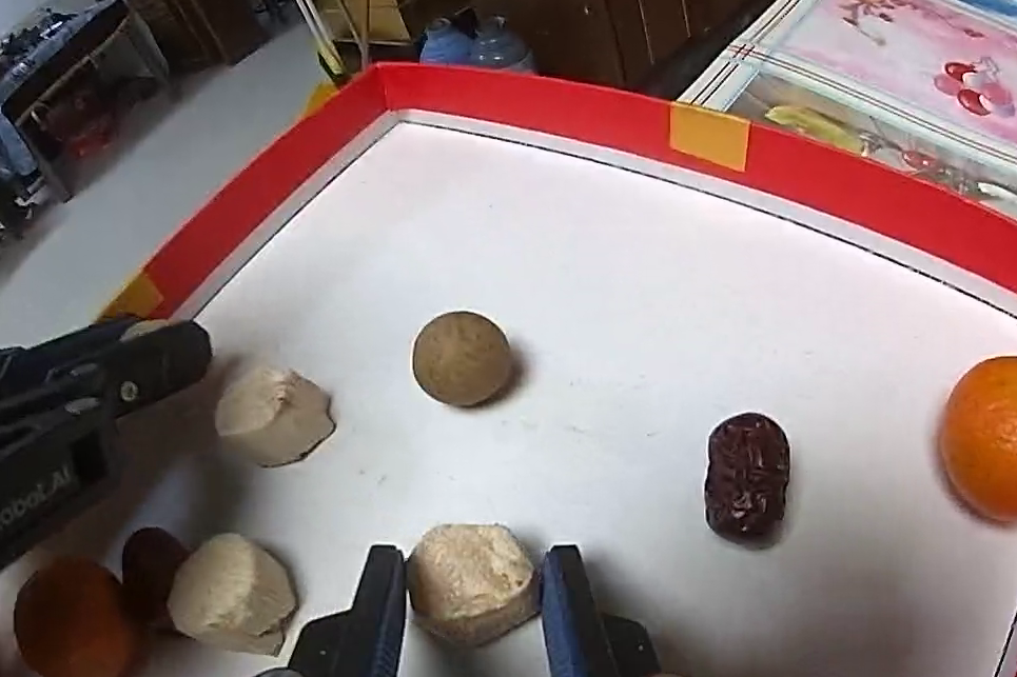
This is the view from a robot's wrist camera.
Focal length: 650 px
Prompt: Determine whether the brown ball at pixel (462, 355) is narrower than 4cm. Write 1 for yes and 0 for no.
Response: 1

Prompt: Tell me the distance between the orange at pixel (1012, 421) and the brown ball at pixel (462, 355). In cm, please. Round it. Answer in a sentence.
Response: Going straight from the orange at pixel (1012, 421) to the brown ball at pixel (462, 355) covers 12cm.

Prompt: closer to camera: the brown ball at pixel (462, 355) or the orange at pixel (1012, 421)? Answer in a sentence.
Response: Between the brown ball at pixel (462, 355) and the orange at pixel (1012, 421), the one closer to the camera is the orange.

